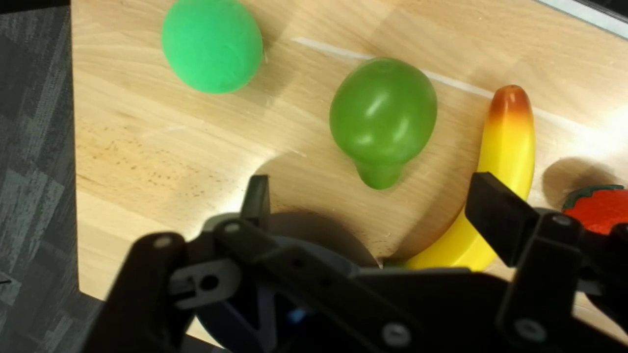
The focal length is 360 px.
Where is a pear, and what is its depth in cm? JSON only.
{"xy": [385, 114], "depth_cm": 19.6}
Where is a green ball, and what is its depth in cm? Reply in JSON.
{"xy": [214, 46], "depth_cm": 20.1}
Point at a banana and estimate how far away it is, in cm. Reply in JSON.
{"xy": [508, 152], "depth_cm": 22.2}
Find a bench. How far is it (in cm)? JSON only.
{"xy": [147, 132], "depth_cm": 30.6}
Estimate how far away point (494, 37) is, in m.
0.221
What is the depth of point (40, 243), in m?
1.794
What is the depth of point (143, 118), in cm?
30.0
